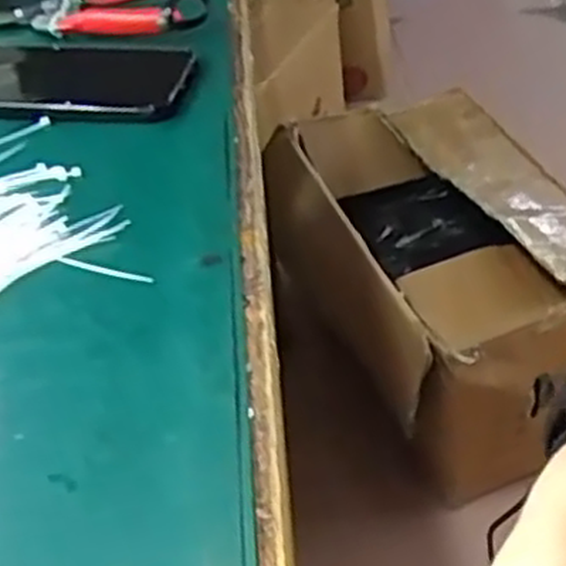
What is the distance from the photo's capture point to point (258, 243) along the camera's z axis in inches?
18.02

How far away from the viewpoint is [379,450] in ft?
3.900

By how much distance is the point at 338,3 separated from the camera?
1717mm

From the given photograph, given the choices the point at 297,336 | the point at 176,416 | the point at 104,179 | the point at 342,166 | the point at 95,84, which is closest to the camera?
the point at 176,416

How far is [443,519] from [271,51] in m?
0.866

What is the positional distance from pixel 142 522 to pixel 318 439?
0.871 meters

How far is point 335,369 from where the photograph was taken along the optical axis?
3.994ft

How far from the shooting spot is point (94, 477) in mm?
360

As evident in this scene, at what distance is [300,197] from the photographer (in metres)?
1.230

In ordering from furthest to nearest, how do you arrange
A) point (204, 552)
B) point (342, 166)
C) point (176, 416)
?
1. point (342, 166)
2. point (176, 416)
3. point (204, 552)

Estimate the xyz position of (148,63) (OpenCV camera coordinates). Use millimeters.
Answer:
(-84, -141, 605)

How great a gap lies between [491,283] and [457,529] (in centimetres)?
34.9

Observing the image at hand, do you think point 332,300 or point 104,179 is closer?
point 104,179

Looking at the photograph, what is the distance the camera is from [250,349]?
15.73 inches

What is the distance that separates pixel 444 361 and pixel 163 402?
0.692 metres

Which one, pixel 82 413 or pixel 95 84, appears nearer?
pixel 82 413

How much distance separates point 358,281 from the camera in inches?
48.57

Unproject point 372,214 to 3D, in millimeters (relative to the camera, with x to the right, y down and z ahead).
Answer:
(149, -108, 1421)

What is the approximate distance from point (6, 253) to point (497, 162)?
939 millimetres

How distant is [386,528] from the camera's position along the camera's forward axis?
3.818ft

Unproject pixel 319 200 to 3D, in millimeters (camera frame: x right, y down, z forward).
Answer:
(56, -113, 1238)

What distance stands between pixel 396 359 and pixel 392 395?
0.051m
